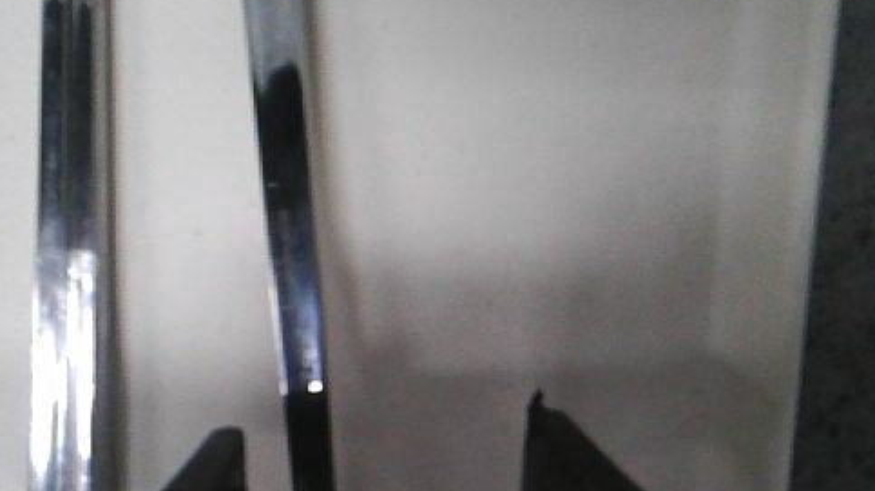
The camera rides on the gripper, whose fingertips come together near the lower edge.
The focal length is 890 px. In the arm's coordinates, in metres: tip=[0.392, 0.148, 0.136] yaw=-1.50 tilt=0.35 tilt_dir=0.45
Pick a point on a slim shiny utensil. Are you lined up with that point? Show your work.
Slim shiny utensil: at (73, 357)
Spot straight below the gripper: (409, 450)
Gap right in the picture ≈ -0.051 m
Gap up in the picture ≈ 0.015 m
Picture right, in the arm's axes = (cos(yaw), sin(yaw)) = (cos(-1.50), sin(-1.50)) = (0.071, -0.997)
Picture up, in the arm's axes = (-sin(yaw), cos(yaw)) = (0.997, 0.071)
Move = gap right × picture right + gap up × picture up = -0.051 × (0.071, -0.997) + 0.015 × (0.997, 0.071) = (0.011, 0.052) m
New position = tip + move = (0.392, 0.148) + (0.011, 0.052) = (0.403, 0.200) m
Length of the move = √(0.011² + 0.052²) = 0.053 m
Lined up (within 0.02 m)? 0.053 ≥ 0.02, so no
